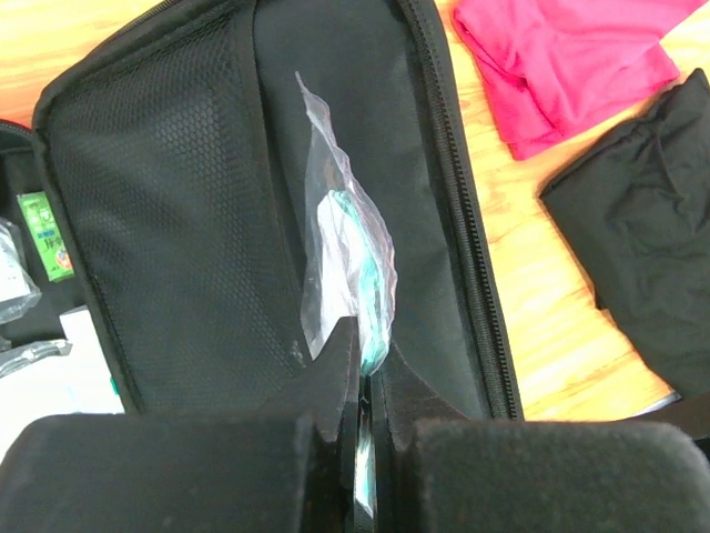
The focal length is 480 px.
[request] How far is the spot at pixel column 622, row 240 from me, looking through this camera?
[reply] 18.5 inches.
[request] Let me know the depth of the spot at pixel column 99, row 238.
[reply] 9.3 inches.
[request] Ranking the spot at pixel column 523, row 291 and the spot at pixel column 635, row 432 by distance from the camera, which comes out farther?
[reply] The spot at pixel column 523, row 291.
[request] Could you estimate how far the spot at pixel column 607, row 279 is from the camera?
[reply] 18.7 inches.
